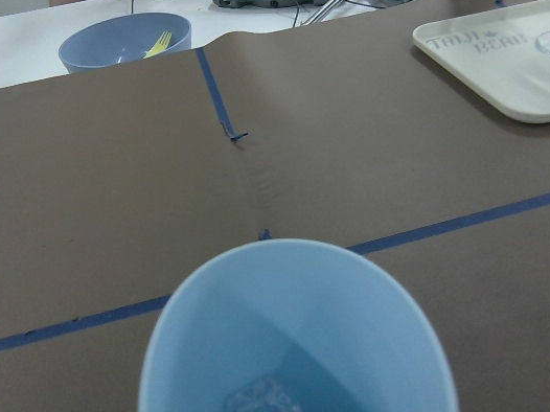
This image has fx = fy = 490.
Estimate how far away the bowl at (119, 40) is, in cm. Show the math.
Physical size ≈ 19.7 cm
Edge pixels: (58, 53), (189, 25)
Size in pixels = sqrt((189 - 58)^2 + (53 - 25)^2) = 134 px
Distance = focal length * physical size / size in pixels = 490 * 19.7 / 134 = 72.0 cm
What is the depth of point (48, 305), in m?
0.33
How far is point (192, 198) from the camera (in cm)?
40.3
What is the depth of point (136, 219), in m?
0.39
